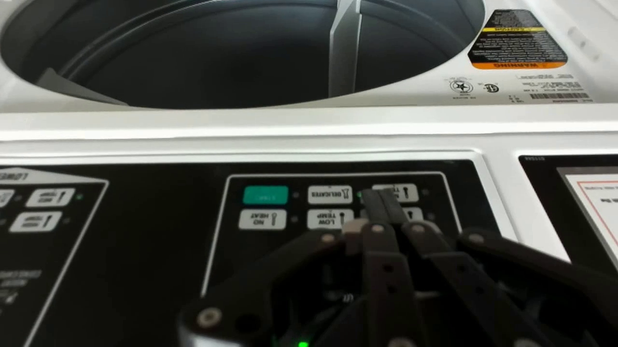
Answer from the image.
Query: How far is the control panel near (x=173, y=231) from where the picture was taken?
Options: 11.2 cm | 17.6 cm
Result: 17.6 cm
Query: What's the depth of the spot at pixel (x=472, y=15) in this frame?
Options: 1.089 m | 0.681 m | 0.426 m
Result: 0.426 m
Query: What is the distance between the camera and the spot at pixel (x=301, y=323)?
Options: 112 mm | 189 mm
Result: 112 mm
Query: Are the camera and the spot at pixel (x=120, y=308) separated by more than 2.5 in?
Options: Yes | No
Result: Yes
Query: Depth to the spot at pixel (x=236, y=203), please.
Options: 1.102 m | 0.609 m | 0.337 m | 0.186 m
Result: 0.186 m
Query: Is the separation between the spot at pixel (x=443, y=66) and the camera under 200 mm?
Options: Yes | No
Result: No
